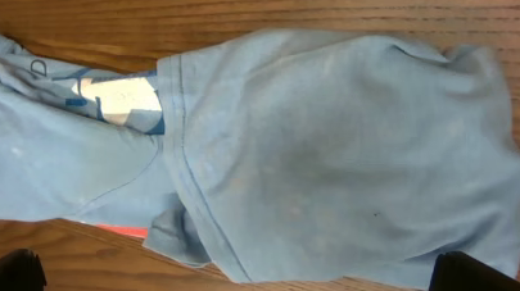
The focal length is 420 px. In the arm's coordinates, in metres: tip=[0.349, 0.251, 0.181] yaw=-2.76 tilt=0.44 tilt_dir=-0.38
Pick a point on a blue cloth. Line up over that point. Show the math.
Blue cloth: at (333, 167)
Spot straight below the gripper: (323, 147)
Offset right in the image ≈ 0.006 m
Offset up in the image ≈ -0.011 m
Image right, in the arm's axes = (cos(yaw), sin(yaw)) = (cos(-2.76), sin(-2.76)) = (-0.928, -0.372)
Image up, in the arm's axes = (-sin(yaw), cos(yaw)) = (0.372, -0.928)
Move = offset right × image right + offset up × image up = 0.006 × (-0.928, -0.372) + (-0.011) × (0.372, -0.928) = (-0.010, 0.008) m
New position = tip + move = (0.349, 0.251) + (-0.010, 0.008) = (0.339, 0.259) m
Distance to move = √((-0.010)² + 0.008²) = 0.013 m
Already lined up (within 0.02 m)? 0.013 < 0.02, so yes
